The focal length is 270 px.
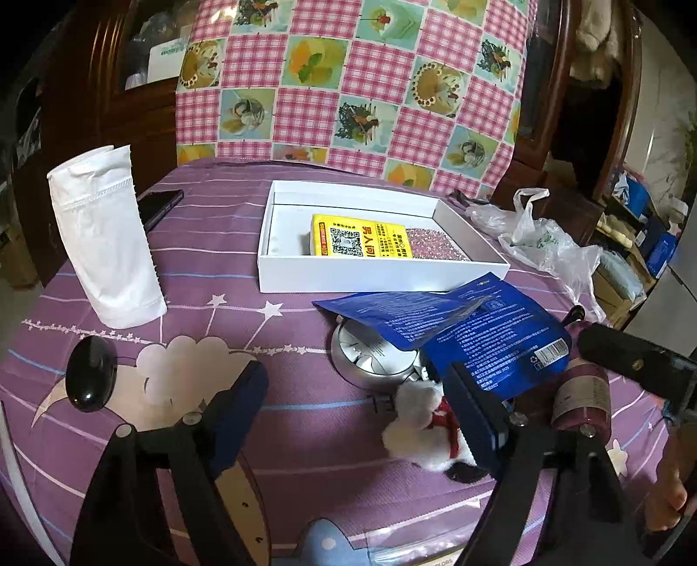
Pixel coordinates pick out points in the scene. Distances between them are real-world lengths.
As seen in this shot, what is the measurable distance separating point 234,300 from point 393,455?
171 mm

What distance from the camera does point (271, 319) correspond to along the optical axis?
8.02 inches

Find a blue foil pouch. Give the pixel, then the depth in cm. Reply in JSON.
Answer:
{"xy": [479, 340], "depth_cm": 16.2}

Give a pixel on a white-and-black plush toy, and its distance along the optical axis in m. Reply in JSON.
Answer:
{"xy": [425, 429], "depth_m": 0.123}

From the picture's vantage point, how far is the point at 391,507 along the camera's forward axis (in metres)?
0.111

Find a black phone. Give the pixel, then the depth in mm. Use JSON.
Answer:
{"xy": [158, 206], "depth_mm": 296}

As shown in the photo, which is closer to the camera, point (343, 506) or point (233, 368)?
point (343, 506)

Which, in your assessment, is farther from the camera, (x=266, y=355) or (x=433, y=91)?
(x=433, y=91)

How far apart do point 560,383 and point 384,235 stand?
219 millimetres

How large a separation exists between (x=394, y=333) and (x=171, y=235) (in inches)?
11.42

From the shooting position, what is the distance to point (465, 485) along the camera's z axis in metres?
0.123

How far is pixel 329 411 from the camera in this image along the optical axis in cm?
15.5

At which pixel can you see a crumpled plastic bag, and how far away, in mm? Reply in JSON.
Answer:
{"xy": [550, 244], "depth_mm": 331}

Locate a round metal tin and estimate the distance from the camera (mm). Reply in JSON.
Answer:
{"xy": [375, 353], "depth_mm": 174}

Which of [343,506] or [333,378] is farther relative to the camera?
[333,378]

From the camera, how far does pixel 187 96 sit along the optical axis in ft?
1.193

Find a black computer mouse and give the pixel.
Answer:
[90,378]

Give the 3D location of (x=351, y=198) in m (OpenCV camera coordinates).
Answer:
(-0.004, -0.140, 0.382)

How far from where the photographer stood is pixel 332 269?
0.222 meters

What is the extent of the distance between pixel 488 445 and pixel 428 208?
0.407 m

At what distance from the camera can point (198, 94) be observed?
1.209 feet

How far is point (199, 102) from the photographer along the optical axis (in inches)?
15.06

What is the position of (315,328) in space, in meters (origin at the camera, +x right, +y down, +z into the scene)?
(-0.030, 0.028, 0.205)
